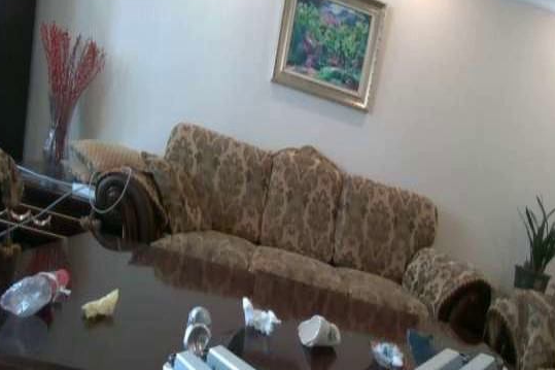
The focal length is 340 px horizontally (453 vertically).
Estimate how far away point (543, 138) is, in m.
2.859
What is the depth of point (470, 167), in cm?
283.8
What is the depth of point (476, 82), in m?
2.790
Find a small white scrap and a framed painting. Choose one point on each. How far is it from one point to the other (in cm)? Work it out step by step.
Small white scrap: pixel (102, 306), depth ≈ 78.6 cm
Framed painting: pixel (331, 28), depth ≈ 266.5 cm
Offset across the image ≈ 148.6 cm
Depth offset = 266.5 - 78.6 = 187.9 cm
Total distance = √(offset across the image² + depth offset²) = √(148.6² + 187.9²) = 239.6 cm
